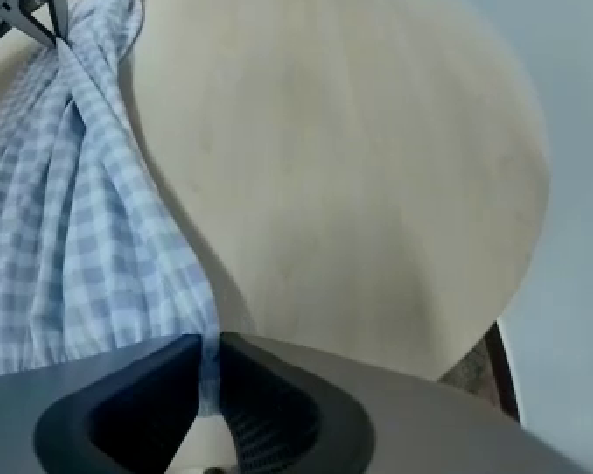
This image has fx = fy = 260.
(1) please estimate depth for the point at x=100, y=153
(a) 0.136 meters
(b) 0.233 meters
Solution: (a)
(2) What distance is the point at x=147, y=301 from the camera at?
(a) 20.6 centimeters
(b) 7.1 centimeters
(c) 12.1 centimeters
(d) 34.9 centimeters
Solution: (c)
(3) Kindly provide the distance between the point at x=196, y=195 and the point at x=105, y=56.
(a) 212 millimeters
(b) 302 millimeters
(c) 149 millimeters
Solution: (a)
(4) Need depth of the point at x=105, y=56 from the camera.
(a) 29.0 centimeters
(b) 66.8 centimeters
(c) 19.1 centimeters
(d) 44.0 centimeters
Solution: (c)
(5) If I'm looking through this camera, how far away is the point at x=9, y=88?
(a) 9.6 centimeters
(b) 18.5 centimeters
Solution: (b)
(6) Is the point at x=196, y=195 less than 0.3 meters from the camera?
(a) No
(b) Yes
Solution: (b)
